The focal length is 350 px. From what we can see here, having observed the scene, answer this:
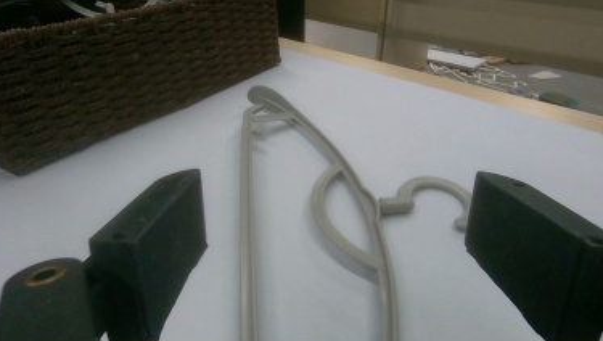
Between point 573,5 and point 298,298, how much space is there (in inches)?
62.23

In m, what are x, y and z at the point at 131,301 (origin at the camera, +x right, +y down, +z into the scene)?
(-0.032, 0.025, 0.066)

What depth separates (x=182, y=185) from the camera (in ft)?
0.28

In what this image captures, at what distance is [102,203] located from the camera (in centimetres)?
29.7

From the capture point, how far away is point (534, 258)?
0.249 feet

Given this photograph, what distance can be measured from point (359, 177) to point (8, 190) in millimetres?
316

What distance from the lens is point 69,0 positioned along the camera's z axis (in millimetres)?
451

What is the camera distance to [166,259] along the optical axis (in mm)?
75

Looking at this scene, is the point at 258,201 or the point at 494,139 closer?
the point at 258,201

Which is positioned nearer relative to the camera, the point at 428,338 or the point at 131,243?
the point at 131,243

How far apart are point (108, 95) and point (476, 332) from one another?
38.2cm

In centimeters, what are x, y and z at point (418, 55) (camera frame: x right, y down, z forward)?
(73.2, -71.8, 215.9)

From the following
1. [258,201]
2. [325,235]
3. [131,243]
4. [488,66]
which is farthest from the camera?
[488,66]

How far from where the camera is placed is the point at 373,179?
0.31 meters

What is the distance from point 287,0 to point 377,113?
0.82m

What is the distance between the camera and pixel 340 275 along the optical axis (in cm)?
23.4

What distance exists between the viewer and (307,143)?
36.4 centimetres

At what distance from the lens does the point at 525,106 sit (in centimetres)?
45.9

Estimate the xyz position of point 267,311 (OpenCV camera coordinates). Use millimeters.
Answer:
(-21, 86, 216)

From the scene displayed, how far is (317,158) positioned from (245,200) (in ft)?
0.29

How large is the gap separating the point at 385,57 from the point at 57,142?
1763 mm

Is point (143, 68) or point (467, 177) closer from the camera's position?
point (467, 177)

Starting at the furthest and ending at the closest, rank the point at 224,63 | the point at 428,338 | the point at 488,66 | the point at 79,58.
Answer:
the point at 488,66 > the point at 224,63 > the point at 79,58 > the point at 428,338
